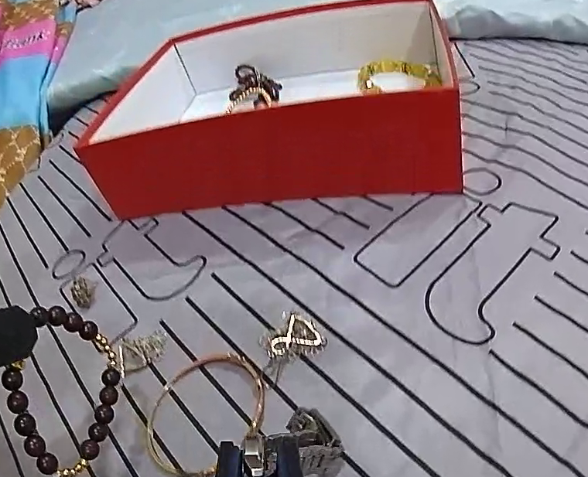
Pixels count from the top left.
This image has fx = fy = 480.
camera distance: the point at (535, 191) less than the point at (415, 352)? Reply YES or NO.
NO

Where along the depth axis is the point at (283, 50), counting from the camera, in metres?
0.400 metres

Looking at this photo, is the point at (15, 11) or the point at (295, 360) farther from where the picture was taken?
The point at (15, 11)

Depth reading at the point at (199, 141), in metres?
0.264 metres

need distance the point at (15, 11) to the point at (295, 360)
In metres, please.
0.820 metres

